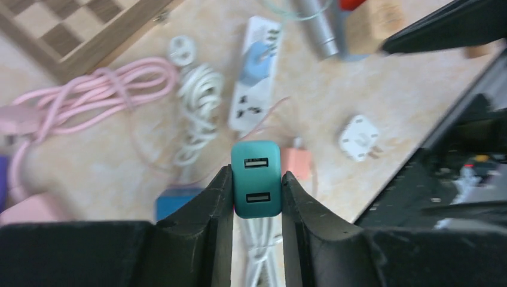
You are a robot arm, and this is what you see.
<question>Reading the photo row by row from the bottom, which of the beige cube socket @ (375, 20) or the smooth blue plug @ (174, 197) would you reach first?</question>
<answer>the smooth blue plug</answer>
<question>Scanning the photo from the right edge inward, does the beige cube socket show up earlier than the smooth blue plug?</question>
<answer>yes</answer>
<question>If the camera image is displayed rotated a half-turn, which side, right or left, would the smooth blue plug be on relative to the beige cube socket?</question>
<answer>right</answer>
